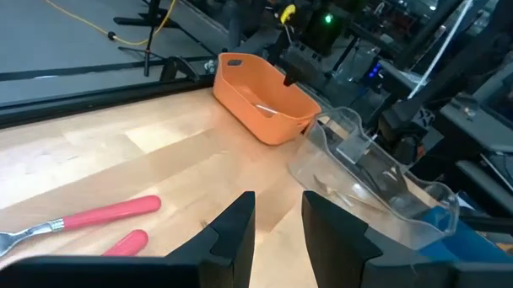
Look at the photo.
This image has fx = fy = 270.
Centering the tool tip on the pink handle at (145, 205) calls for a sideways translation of 0.129 metres left.
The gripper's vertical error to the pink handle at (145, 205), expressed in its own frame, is 0.102 metres down.
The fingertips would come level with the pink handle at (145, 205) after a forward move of 0.169 metres.
